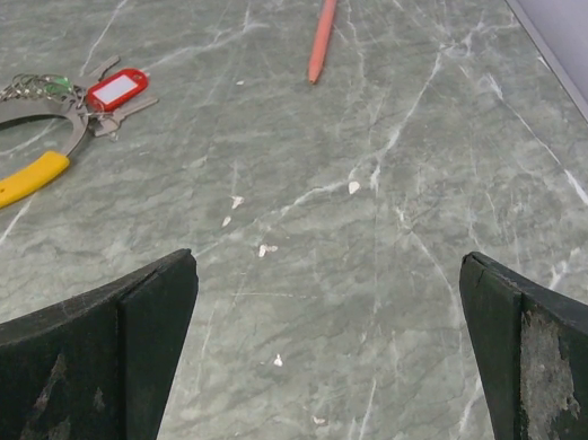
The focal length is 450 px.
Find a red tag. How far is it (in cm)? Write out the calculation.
Pixel: (119, 88)
Endpoints: (90, 105), (144, 73)
Size in pixels = √((144 − 90)² + (105 − 73)²) = 63 px
Real size ≈ 4.8 cm
Depth = focal length × real size ÷ size in pixels = 450 × 4.8 ÷ 63 = 34.3 cm
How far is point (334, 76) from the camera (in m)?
0.364
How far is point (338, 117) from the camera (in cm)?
33.8
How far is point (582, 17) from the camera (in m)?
0.405
